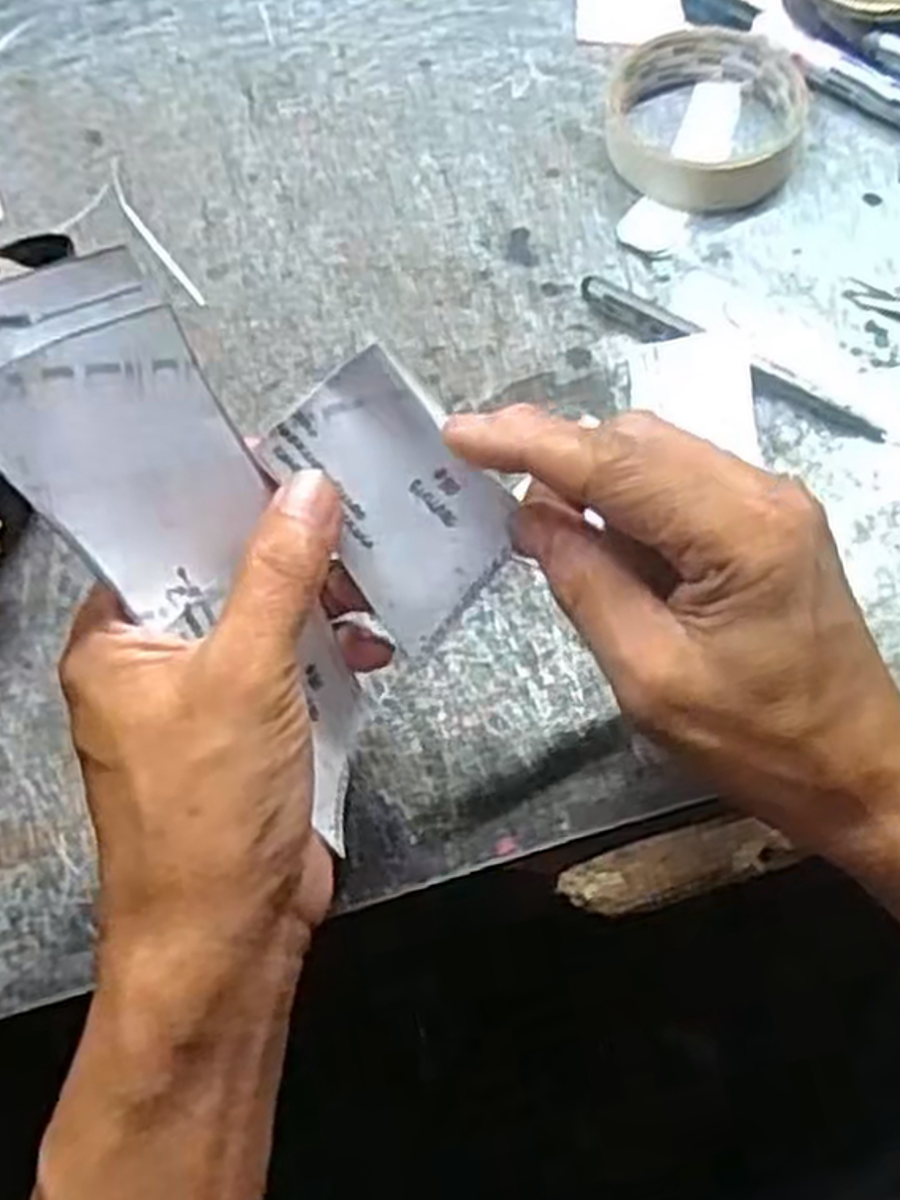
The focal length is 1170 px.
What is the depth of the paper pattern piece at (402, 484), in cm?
31.6
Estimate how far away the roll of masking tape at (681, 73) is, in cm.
50.2
